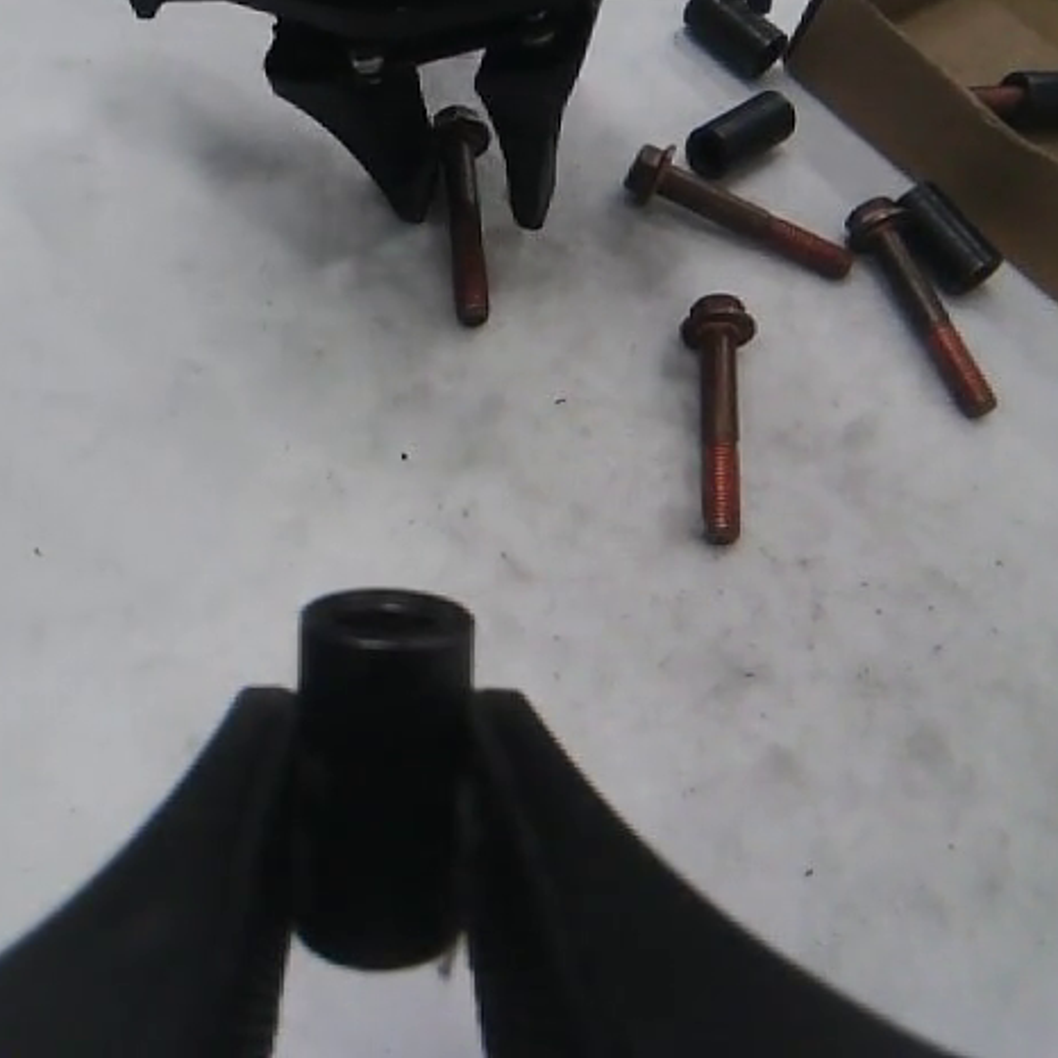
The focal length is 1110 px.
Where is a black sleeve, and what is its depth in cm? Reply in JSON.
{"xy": [384, 763], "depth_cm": 10.5}
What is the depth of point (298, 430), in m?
0.296
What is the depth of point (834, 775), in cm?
27.0
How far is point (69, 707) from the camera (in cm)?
25.1
